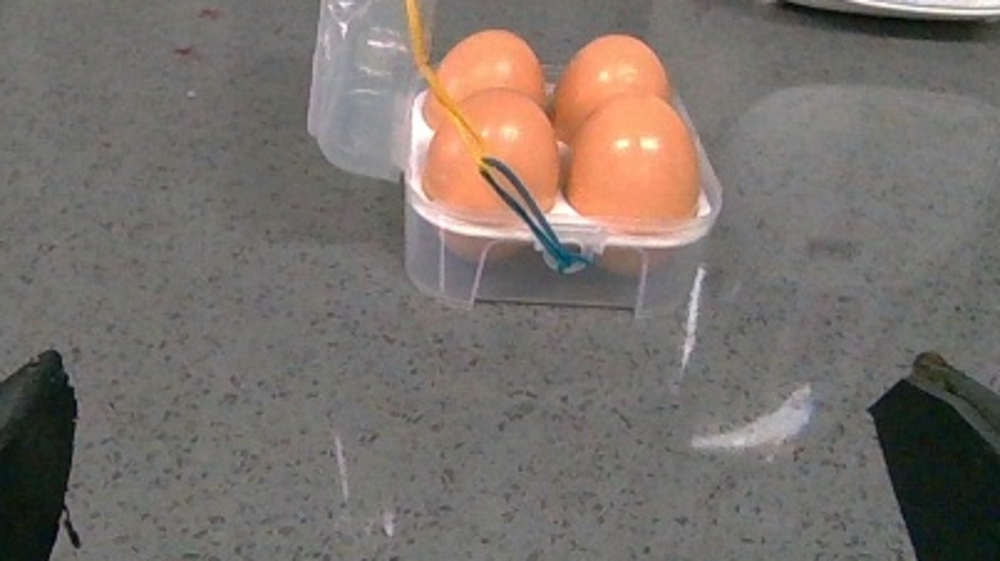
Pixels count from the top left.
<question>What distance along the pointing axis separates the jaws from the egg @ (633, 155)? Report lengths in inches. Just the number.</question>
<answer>7.4</answer>
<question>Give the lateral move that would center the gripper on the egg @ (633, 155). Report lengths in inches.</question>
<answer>2.6 to the right</answer>
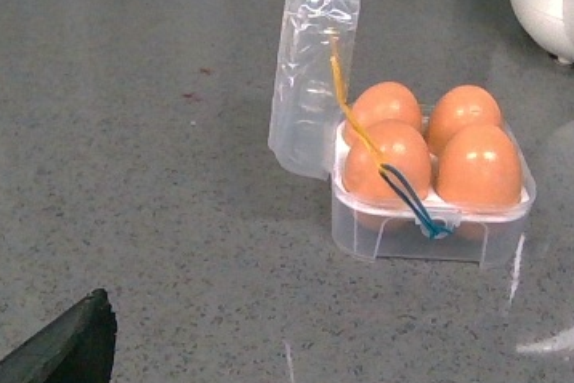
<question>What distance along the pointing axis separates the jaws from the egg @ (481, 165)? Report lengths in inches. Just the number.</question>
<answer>7.4</answer>
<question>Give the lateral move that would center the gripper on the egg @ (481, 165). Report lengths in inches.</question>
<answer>2.7 to the right</answer>
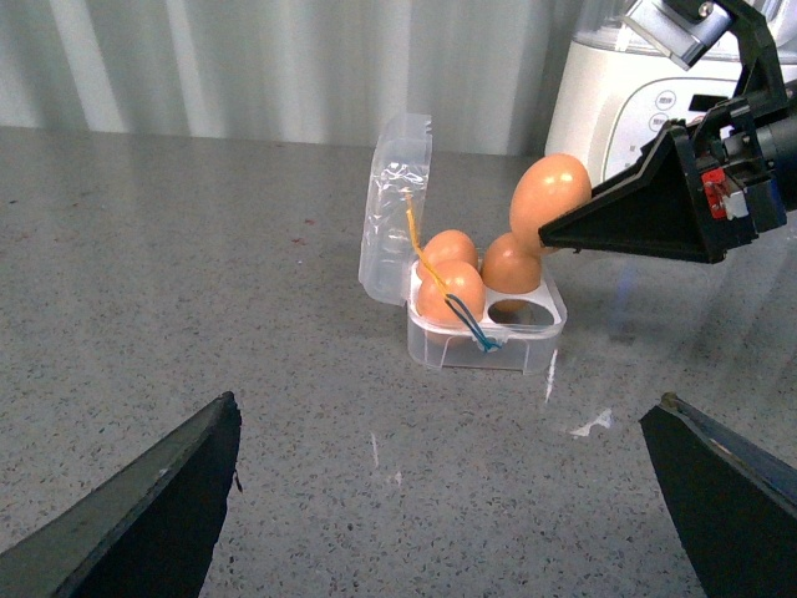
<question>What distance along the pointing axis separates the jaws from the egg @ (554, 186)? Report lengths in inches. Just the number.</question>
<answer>7.5</answer>
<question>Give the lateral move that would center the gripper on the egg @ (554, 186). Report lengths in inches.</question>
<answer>3.1 to the right</answer>
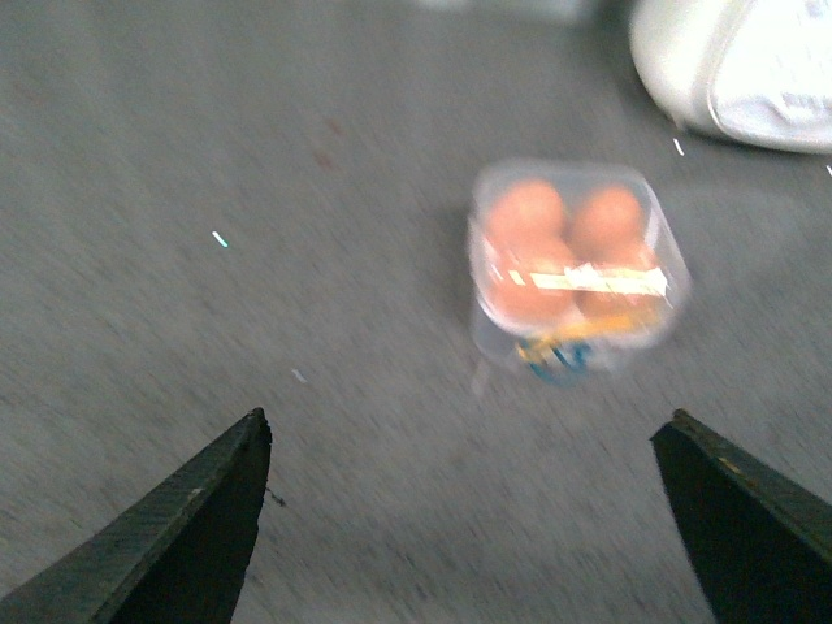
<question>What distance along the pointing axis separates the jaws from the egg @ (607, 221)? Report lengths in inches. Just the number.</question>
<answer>7.2</answer>
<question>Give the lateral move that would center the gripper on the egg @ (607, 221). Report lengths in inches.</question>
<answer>3.6 to the right</answer>
